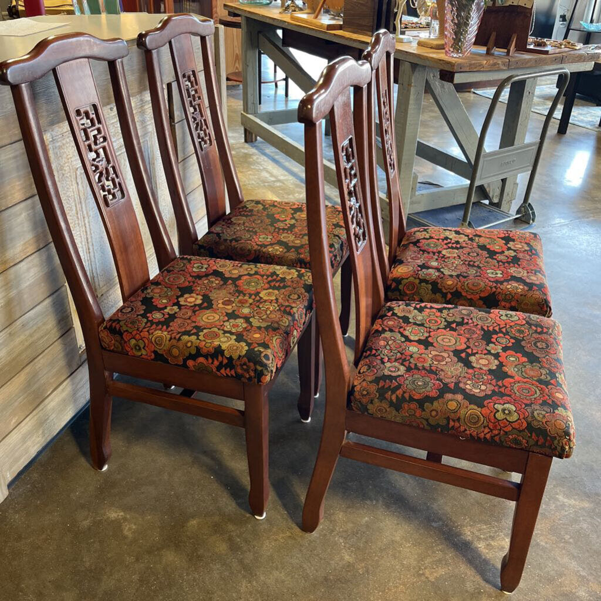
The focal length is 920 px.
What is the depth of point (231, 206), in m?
2.76
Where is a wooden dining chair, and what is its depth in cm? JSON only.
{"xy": [425, 353], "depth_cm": 210.2}
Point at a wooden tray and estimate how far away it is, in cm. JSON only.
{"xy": [317, 22], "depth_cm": 384.4}
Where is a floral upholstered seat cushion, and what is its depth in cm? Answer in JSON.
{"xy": [468, 376], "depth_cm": 203.7}
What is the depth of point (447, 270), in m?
2.43
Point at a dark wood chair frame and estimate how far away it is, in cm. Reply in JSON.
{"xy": [366, 311], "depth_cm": 216.9}
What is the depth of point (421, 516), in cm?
230.1
